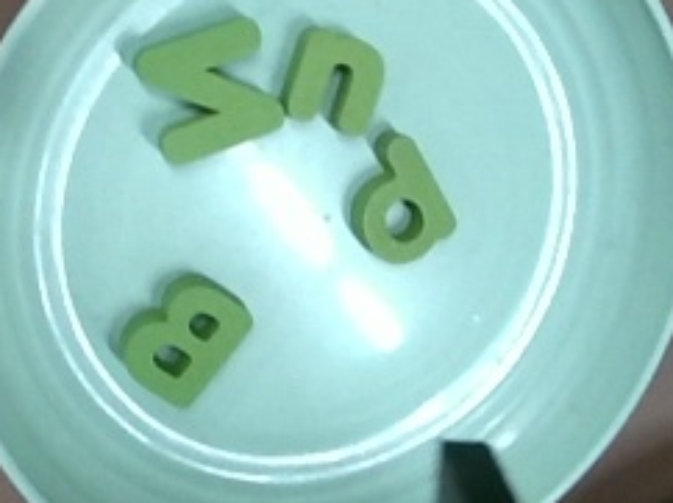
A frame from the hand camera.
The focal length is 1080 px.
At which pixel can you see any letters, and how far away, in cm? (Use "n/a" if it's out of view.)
(x=190, y=343), 27.2 cm
